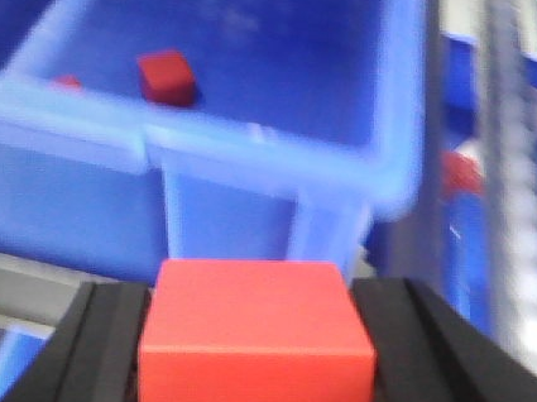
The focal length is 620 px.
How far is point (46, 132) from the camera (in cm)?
29.0
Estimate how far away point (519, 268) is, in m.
0.455
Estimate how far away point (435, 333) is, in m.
0.093
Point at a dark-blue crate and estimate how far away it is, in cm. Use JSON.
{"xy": [374, 166], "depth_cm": 26.8}
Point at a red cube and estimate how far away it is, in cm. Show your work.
Pixel: (254, 368)
Edge pixels: (138, 367), (374, 367)
Span in the image = 374 − 138 = 236 px
True span ≈ 3.4 cm
Depth = focal length × true span ÷ span in the image = 620 × 3.4 ÷ 236 = 8.9 cm
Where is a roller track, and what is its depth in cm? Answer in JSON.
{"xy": [507, 124], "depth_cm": 56.7}
